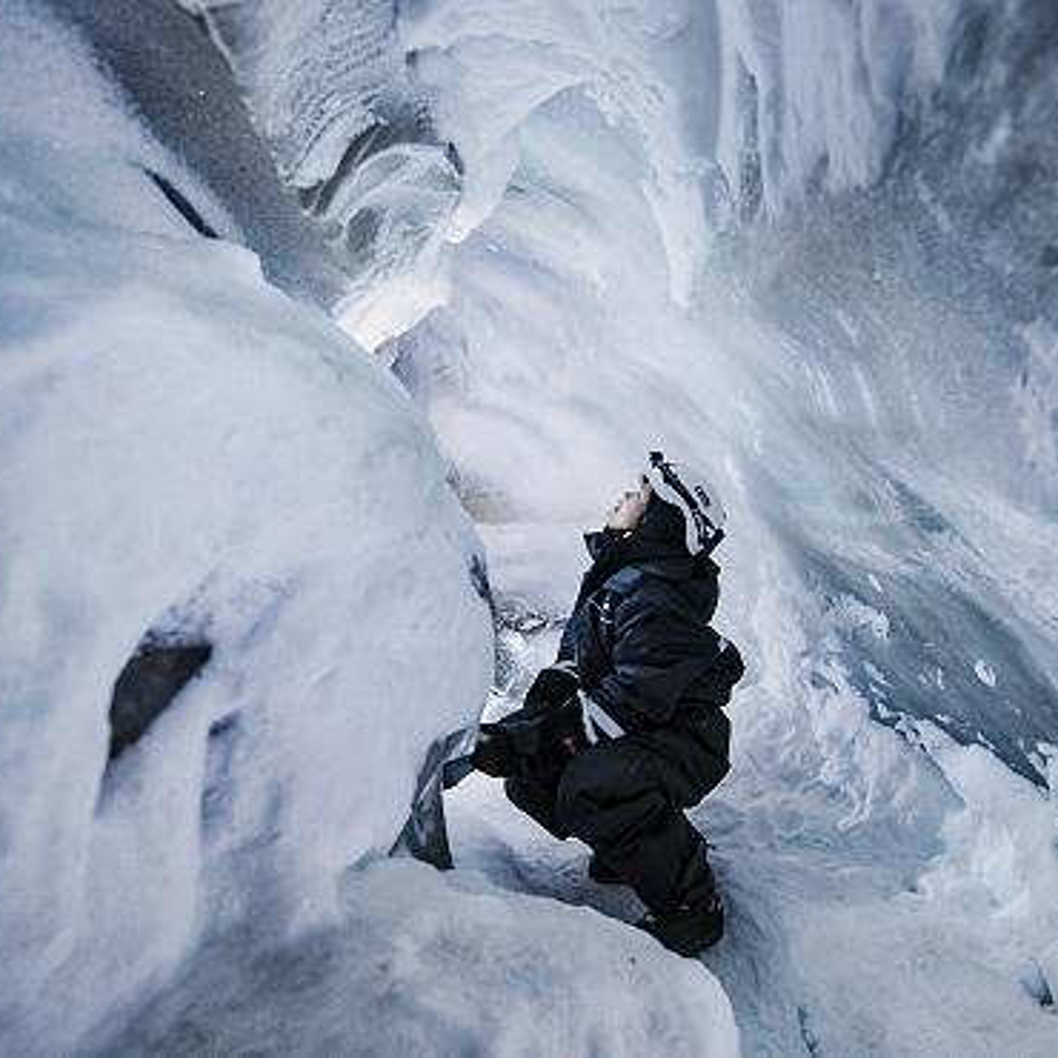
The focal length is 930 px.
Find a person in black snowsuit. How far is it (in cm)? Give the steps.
Position in the image: (639, 710)
Opposite edges: (644, 927), (656, 453)
Apparent size = √((656 − 644)² + (927 − 453)²) = 474 px
True size ≈ 113.4 cm
Depth = focal length × true size / apparent size = 930 × 113.4 / 474 = 222.5 cm
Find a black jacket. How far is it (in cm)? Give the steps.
Position in the image: (650, 636)
Opposite edges: (616, 539), (679, 722)
Apparent size = √((679 − 616)² + (722 − 539)²) = 194 px
True size ≈ 47.6 cm
Depth = focal length × true size / apparent size = 930 × 47.6 / 194 = 228.2 cm
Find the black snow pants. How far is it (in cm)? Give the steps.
Position in the image: (639, 804)
Opposite edges: (550, 833), (727, 773)
Apparent size = √((727 − 550)² + (833 − 773)²) = 187 px
True size ≈ 42.1 cm
Depth = focal length × true size / apparent size = 930 × 42.1 / 187 = 209.4 cm
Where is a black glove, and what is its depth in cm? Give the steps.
Position in the image: (530, 742)
Opposite edges: (473, 762), (579, 724)
Apparent size = √((579 − 473)² + (762 − 724)²) = 113 px
True size ≈ 27.3 cm
Depth = focal length × true size / apparent size = 930 × 27.3 / 113 = 224.7 cm
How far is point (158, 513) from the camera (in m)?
1.17
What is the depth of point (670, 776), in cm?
213.5
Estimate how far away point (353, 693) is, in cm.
144.0
